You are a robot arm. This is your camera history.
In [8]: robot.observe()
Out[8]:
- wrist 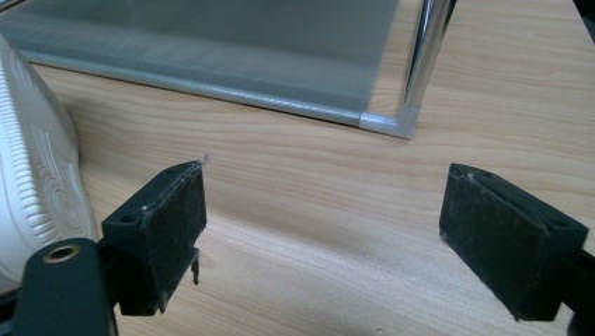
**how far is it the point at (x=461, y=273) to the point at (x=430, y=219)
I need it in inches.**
Around 1.2 inches.

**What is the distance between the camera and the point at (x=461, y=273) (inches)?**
5.8 inches, roughly.

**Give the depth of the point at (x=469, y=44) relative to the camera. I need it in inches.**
10.8 inches or so.

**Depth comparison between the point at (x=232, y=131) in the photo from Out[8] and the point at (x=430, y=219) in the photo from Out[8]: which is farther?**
The point at (x=232, y=131) in the photo from Out[8] is deeper.

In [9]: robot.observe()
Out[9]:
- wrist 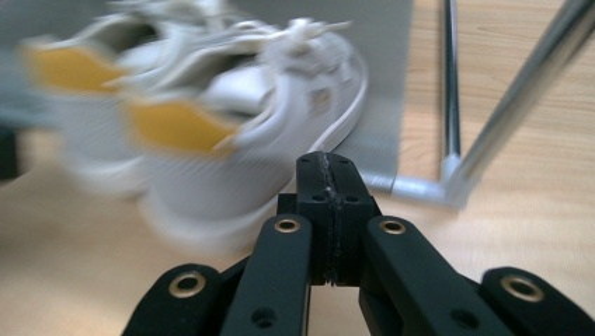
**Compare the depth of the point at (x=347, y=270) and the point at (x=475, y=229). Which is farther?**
The point at (x=475, y=229), it's more distant.

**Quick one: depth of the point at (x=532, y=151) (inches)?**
6.8 inches, roughly.

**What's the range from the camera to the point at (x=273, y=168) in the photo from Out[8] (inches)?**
It's roughly 7.6 inches from the lens.

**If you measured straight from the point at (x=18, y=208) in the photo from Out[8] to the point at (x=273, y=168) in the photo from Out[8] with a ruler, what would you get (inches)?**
About 4.8 inches apart.

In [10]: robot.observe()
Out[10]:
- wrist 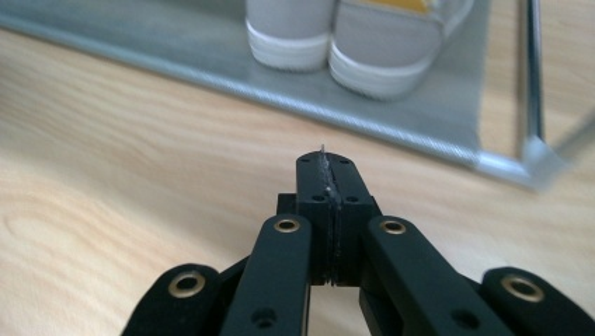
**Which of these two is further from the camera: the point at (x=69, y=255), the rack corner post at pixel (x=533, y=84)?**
The rack corner post at pixel (x=533, y=84) lies farther out.

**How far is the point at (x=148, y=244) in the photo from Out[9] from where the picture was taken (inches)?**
About 6.1 inches from the camera.

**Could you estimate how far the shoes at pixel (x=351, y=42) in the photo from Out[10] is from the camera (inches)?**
Approximately 6.6 inches.

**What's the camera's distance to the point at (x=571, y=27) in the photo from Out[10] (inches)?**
9.2 inches.

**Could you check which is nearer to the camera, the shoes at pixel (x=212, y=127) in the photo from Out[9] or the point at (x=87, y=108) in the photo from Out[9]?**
The shoes at pixel (x=212, y=127) in the photo from Out[9], I think.

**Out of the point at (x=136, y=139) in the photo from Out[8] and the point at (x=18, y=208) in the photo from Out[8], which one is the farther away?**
That's the point at (x=136, y=139) in the photo from Out[8].

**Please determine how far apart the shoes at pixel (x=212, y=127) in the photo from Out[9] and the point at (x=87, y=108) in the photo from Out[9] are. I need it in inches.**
3.3 inches or so.

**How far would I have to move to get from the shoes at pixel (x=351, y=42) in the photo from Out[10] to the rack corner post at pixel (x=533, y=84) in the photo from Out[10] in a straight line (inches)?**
roughly 4.7 inches

